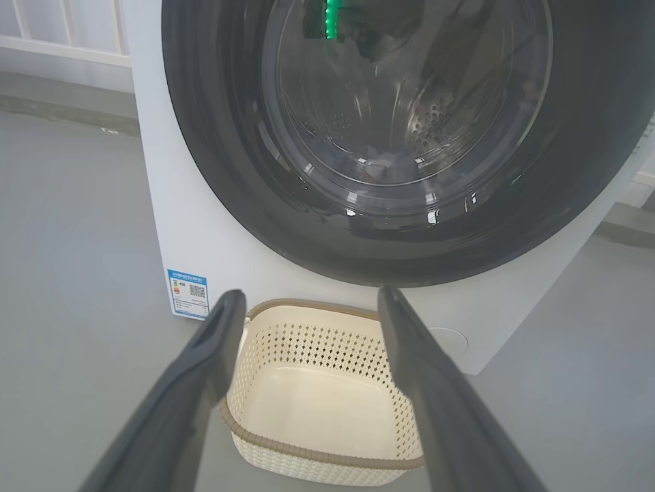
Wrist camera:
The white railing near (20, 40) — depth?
~37.6 in.

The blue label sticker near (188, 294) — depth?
~21.8 in.

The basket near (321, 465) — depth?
~14.5 in.

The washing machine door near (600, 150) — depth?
~12.1 in.

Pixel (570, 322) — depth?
~31.6 in.

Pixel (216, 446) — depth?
~18.2 in.

